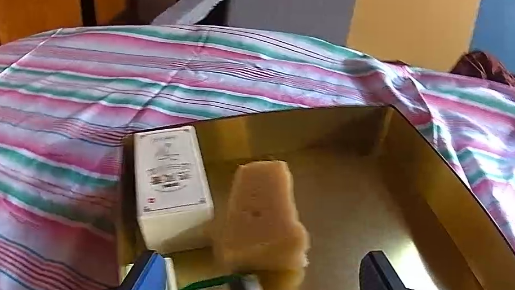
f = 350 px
<question>For the gold-lined box at (x=467, y=214) to end up horizontally centred in the image, which way sideways does it need to move?
a. left
b. right</question>
<answer>a</answer>
<question>I need to know whether the white carton at (x=171, y=183) is narrow enough for fingers that open to 4 centimeters. Is it?
a. No
b. Yes</question>
<answer>a</answer>
<question>In relation to the brown sponge, is the white carton at (x=171, y=183) right or left in the image?
a. left
b. right</question>
<answer>a</answer>
